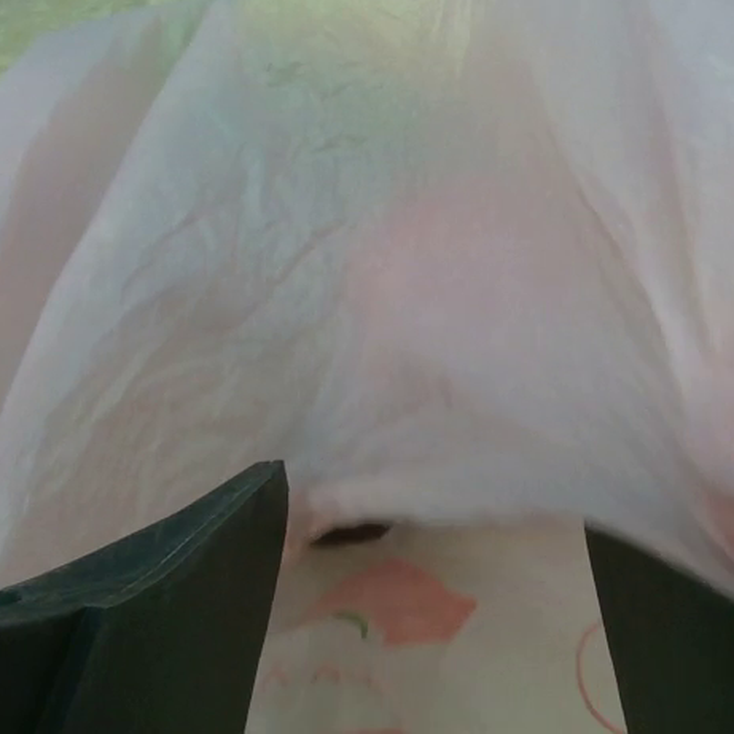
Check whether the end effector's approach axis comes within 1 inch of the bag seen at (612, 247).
no
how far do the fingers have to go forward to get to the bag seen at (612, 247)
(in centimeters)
about 11.2 centimeters
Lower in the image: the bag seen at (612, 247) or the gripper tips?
the gripper tips
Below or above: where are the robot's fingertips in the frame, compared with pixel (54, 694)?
above
